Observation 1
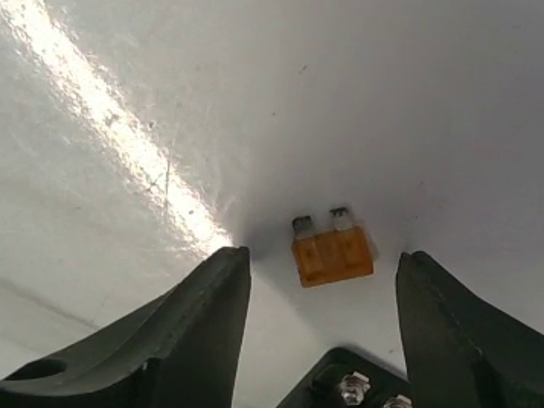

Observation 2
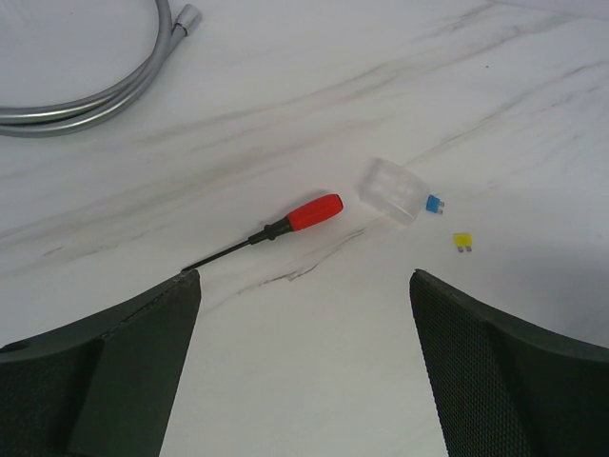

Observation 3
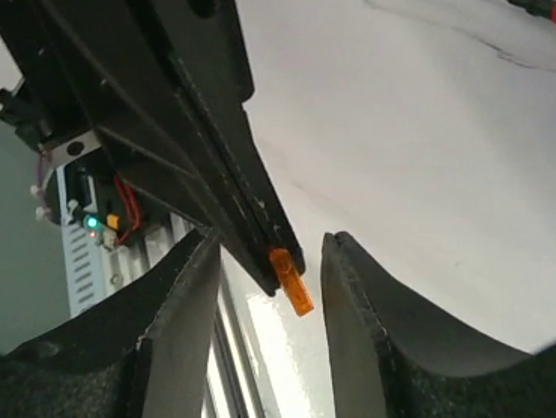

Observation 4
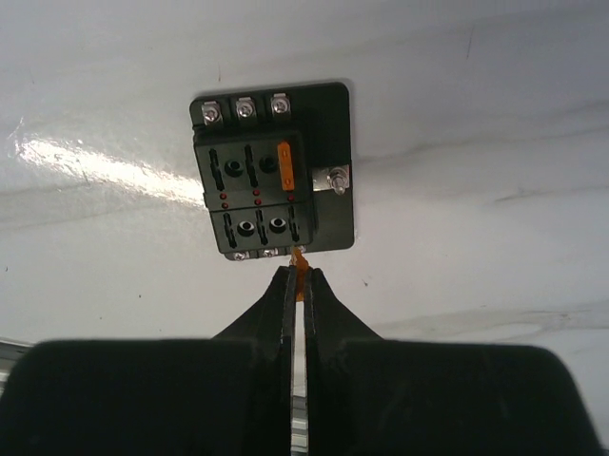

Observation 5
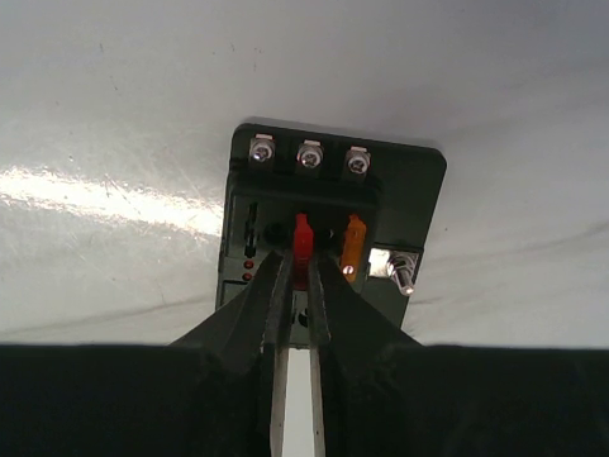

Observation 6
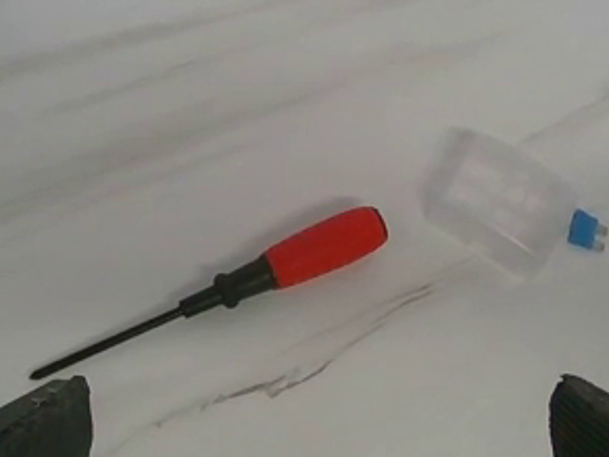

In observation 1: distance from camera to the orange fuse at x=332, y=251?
15 cm

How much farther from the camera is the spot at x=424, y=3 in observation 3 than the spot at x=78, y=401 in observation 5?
48 cm

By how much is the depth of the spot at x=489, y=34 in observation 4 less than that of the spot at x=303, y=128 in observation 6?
25 cm

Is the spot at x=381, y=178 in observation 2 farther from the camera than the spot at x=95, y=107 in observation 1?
yes

